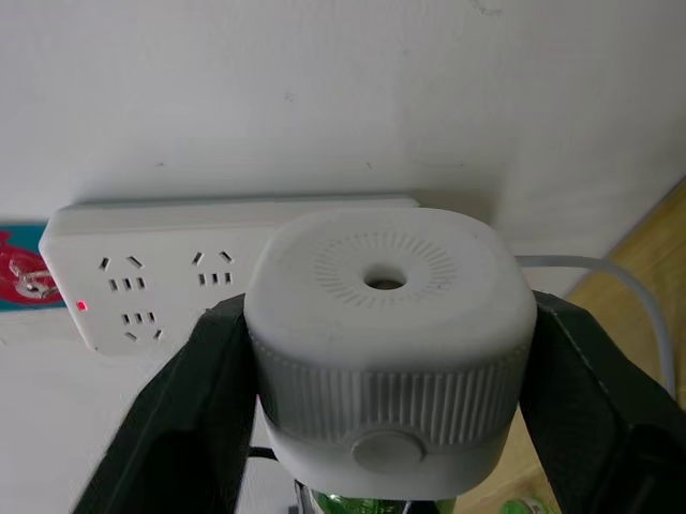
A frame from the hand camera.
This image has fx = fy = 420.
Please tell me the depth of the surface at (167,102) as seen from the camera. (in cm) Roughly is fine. Approximately 17 centimeters.
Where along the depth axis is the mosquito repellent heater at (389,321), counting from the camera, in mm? It's 72 millimeters away.
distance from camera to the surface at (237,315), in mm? It's 81 millimeters away.
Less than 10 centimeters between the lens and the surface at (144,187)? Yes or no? no
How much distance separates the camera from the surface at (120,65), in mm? It's roughly 157 millimeters from the lens.
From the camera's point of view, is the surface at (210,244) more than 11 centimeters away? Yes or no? yes
